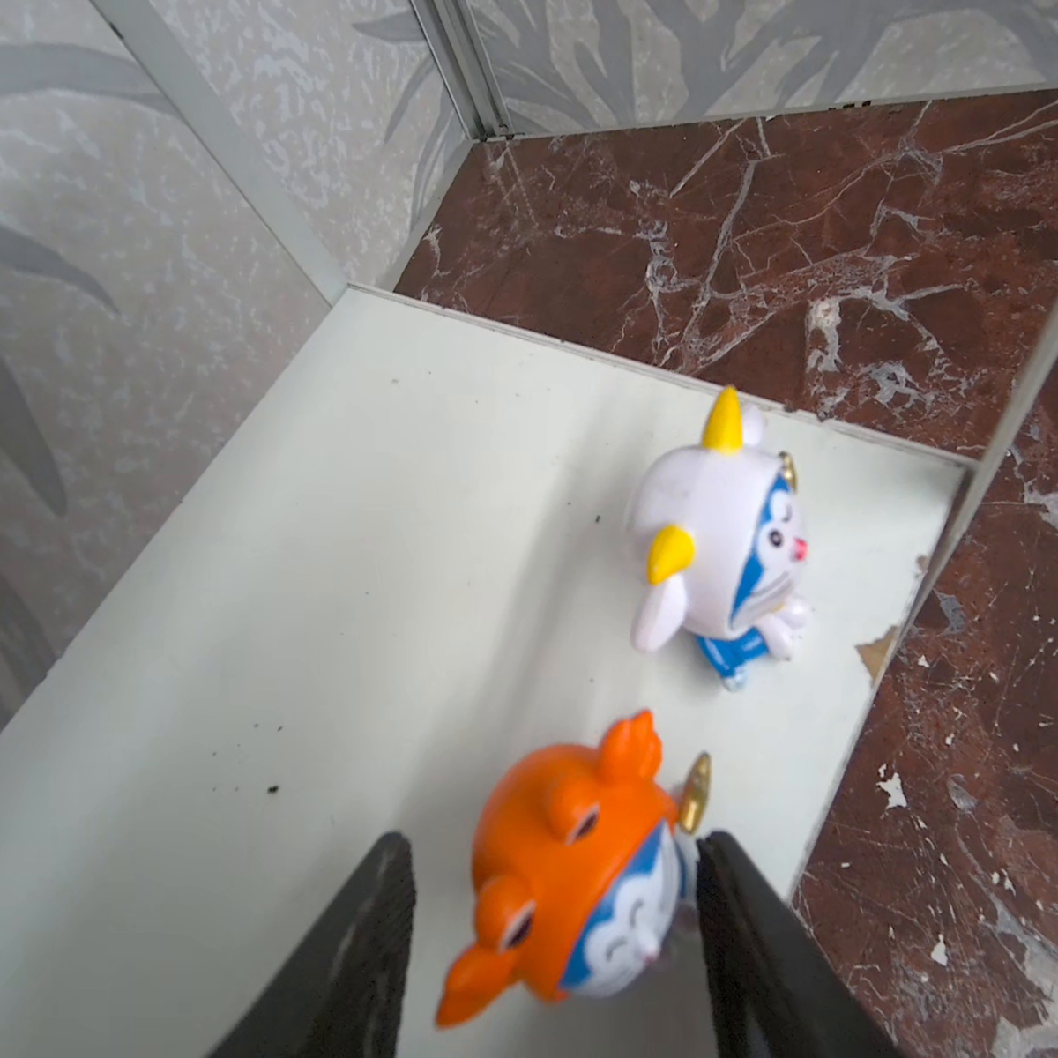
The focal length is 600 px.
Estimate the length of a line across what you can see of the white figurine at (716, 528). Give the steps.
Real span: about 4.7 cm
Opposite edges: (712, 407), (723, 681)
Span in the image = sqrt((723 - 712)^2 + (681 - 407)^2) = 274 px
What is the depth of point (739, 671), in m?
0.108
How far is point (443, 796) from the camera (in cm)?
12.3
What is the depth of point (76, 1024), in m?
0.127
